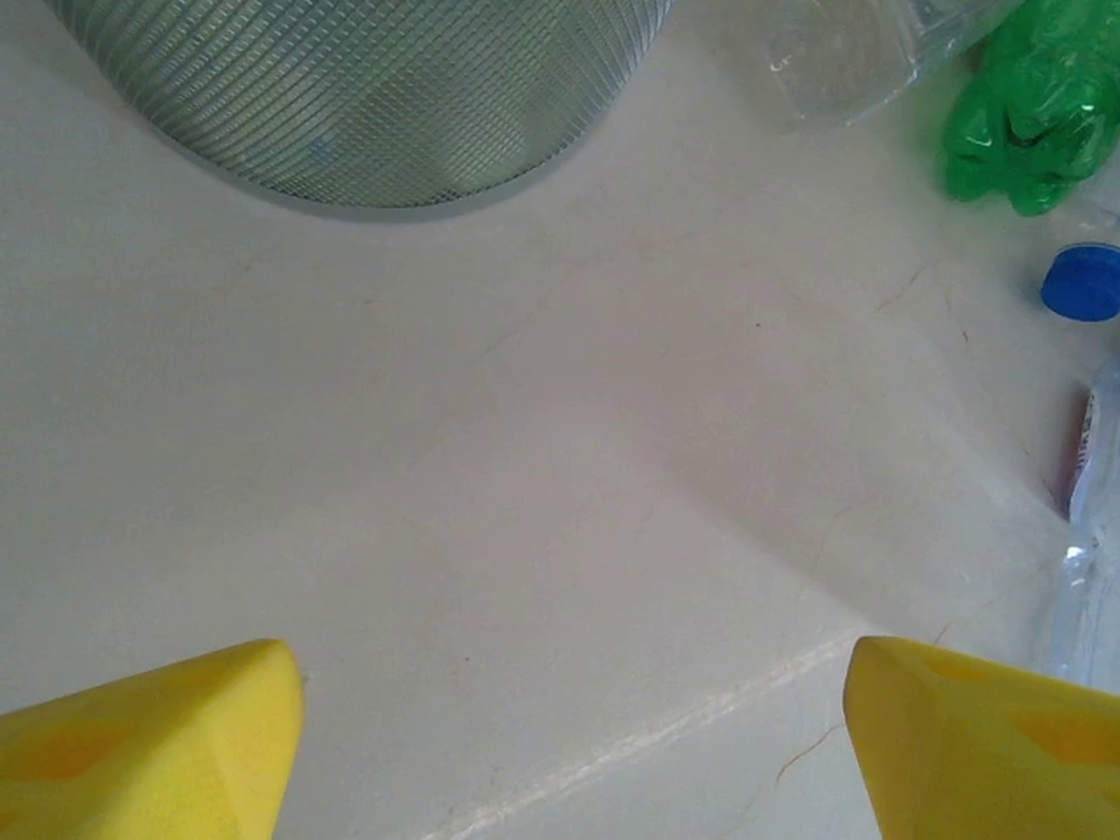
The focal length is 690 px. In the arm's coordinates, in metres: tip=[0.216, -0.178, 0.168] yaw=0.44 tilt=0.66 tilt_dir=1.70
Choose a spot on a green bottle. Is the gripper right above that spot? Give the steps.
Green bottle: at (1033, 126)
Spot straight below the gripper: (470, 596)
Error right in the image ≈ 0.207 m
Error up in the image ≈ 0.172 m
Image right, in the arm's axes = (cos(yaw), sin(yaw)) = (cos(0.44), sin(0.44)) = (0.905, 0.426)
Image up, in the arm's axes = (-sin(yaw), cos(yaw)) = (-0.426, 0.905)
Move = error right · image right + error up · image up = 0.207 · (0.905, 0.426) + 0.172 · (-0.426, 0.905) = (0.114, 0.244) m
Goal = tip + move = (0.216, -0.178) + (0.114, 0.244) = (0.330, 0.066) m
Distance to move = √(0.114² + 0.244²) = 0.269 m
Lined up (within 0.02 m)? 0.269 ≥ 0.02, so no
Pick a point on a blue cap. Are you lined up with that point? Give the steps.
Blue cap: at (1082, 279)
Spot straight below the gripper: (470, 596)
Error right in the image ≈ 0.244 m
Error up in the image ≈ 0.121 m
Image right, in the arm's axes = (cos(yaw), sin(yaw)) = (cos(0.44), sin(0.44)) = (0.905, 0.426)
Image up, in the arm's axes = (-sin(yaw), cos(yaw)) = (-0.426, 0.905)
Move = error right · image right + error up · image up = 0.244 · (0.905, 0.426) + 0.121 · (-0.426, 0.905) = (0.169, 0.213) m
Goal = tip + move = (0.216, -0.178) + (0.169, 0.213) = (0.385, 0.035) m
Distance to move = √(0.169² + 0.213²) = 0.272 m
Lined up (within 0.02 m)? 0.272 ≥ 0.02, so no
